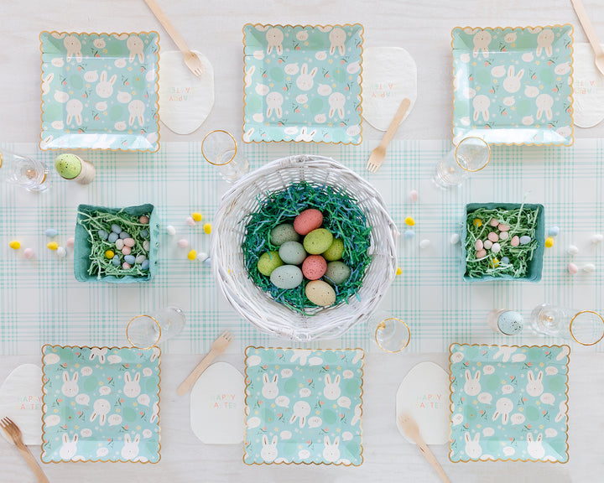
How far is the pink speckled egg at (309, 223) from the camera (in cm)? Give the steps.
Edges: (294, 229), (321, 213)
Physical span ≈ 6.3 cm
Span in pixels = √((321 − 294)² + (229 − 213)²) = 31 px
Focal length ≈ 440 px
Depth = focal length × physical span / span in pixels = 440 × 6.3 / 31 = 89.4 cm
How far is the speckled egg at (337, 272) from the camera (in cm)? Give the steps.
Edges: (325, 272), (350, 272)
Physical span ≈ 5.2 cm
Span in pixels = 350 − 325 = 25 px
Depth = focal length × physical span / span in pixels = 440 × 5.2 / 25 = 91.5 cm
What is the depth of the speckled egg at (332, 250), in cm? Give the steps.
Edges: (333, 237), (333, 261)
Physical span ≈ 4.7 cm
Span in pixels = 261 − 237 = 24 px
Depth = focal length × physical span / span in pixels = 440 × 4.7 / 24 = 86.2 cm
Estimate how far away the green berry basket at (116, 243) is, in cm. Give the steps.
Edges: (74, 243), (159, 243)
Physical span ≈ 18.3 cm
Span in pixels = 159 − 74 = 85 px
Depth = focal length × physical span / span in pixels = 440 × 18.3 / 85 = 94.7 cm
